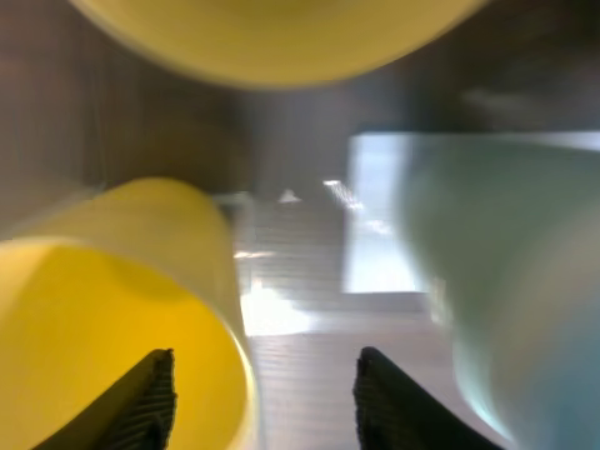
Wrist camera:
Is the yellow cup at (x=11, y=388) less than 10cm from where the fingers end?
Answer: yes
